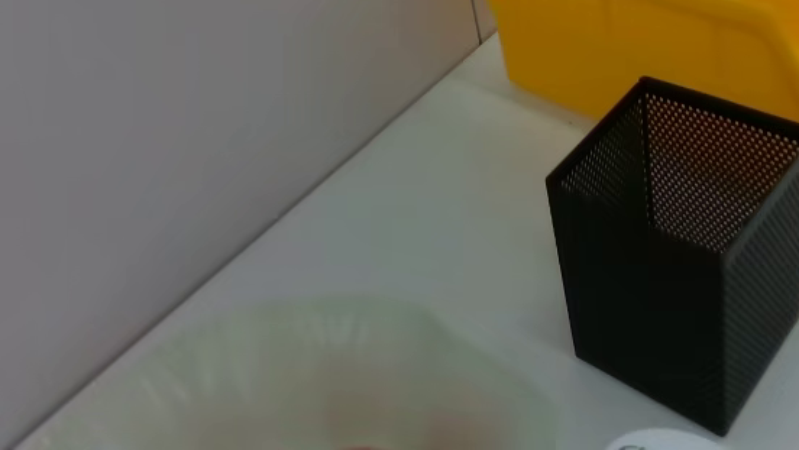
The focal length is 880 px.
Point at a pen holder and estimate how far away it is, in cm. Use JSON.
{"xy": [682, 269], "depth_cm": 30.1}
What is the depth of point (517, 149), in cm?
50.5
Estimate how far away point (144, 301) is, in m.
0.441
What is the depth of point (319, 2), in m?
0.470
